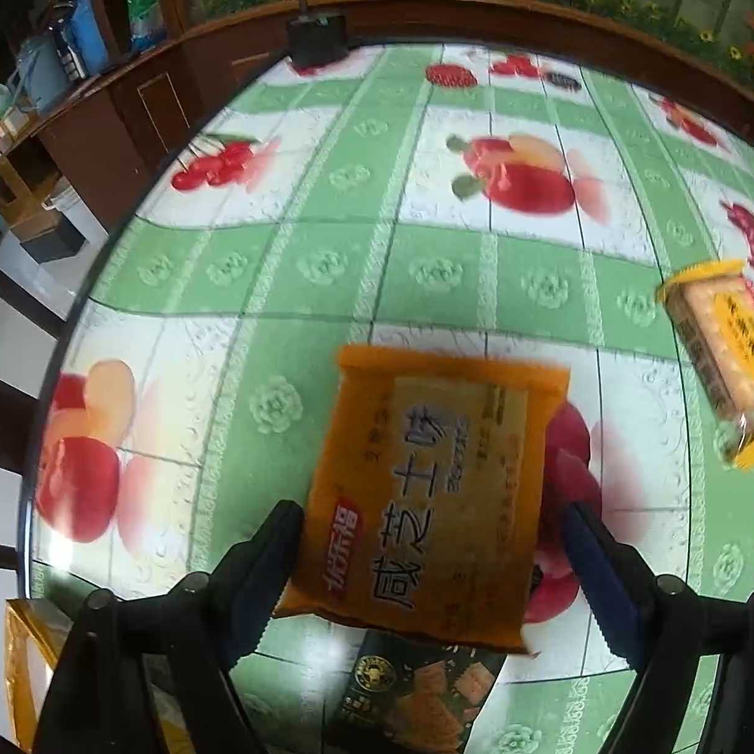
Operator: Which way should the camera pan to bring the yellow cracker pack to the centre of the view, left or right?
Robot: right
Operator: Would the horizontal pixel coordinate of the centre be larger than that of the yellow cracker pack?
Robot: no
